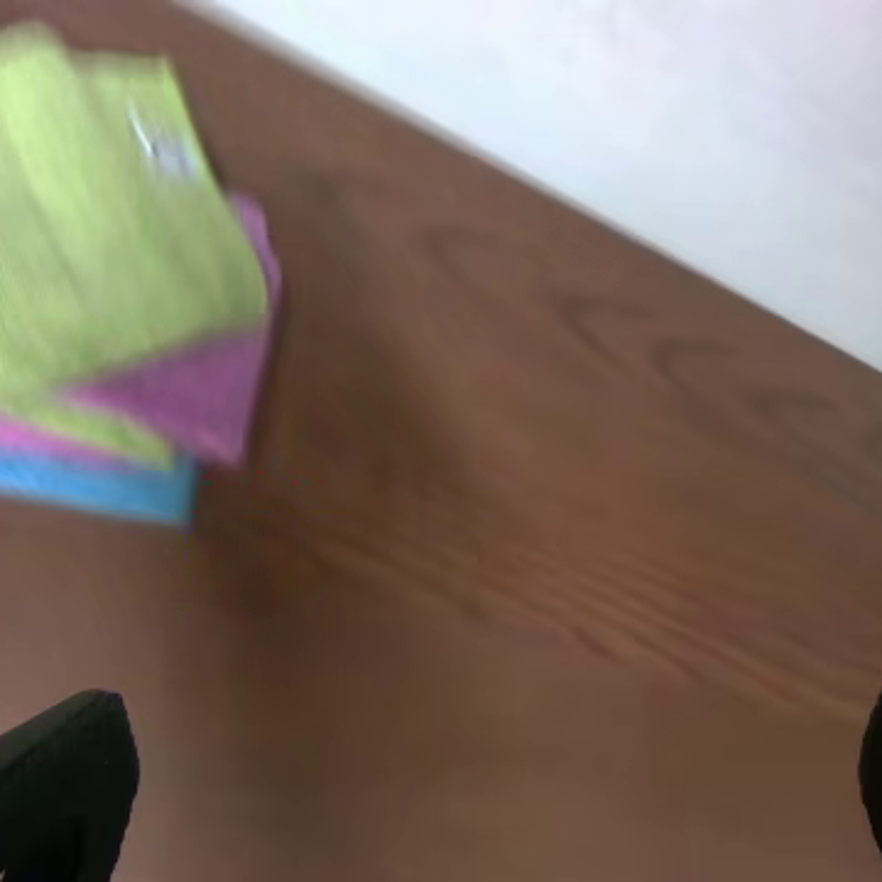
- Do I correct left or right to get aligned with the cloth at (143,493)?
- Left.
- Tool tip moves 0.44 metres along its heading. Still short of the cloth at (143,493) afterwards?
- Nope.
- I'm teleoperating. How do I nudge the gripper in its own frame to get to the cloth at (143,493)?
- Left: 0.172 metres, down: 0.127 metres and forward: 0.276 metres.
